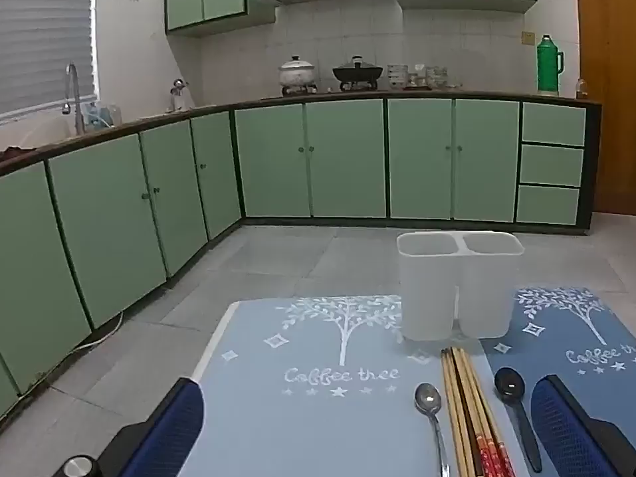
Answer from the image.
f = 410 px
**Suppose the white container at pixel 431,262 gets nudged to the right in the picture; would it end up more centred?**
no

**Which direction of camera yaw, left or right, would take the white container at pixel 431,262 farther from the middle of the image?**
left

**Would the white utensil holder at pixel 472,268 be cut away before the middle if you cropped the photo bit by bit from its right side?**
yes

